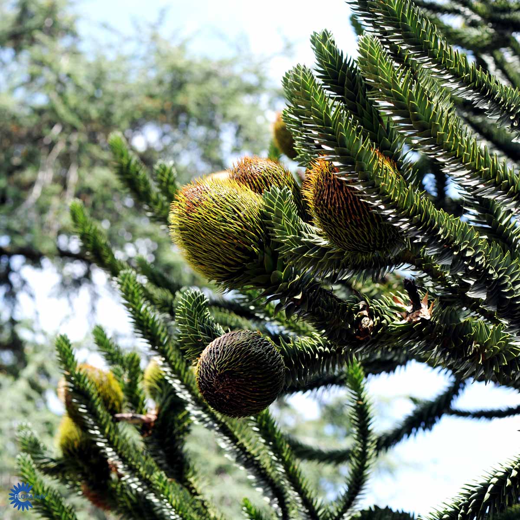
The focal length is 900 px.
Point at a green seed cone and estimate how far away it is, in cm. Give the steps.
Position in the image: (218, 226)
Endpoints: (200, 179), (235, 276)
Size in the image = √((235 − 200)² + (276 − 179)²) = 103 px
Real size ≈ 14.0 cm
Distance = focal length × real size ÷ size in the image = 900 × 14.0 ÷ 103 = 122.3 cm
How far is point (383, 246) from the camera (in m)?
1.222
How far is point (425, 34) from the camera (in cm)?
124.9
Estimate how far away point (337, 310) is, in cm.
123.6
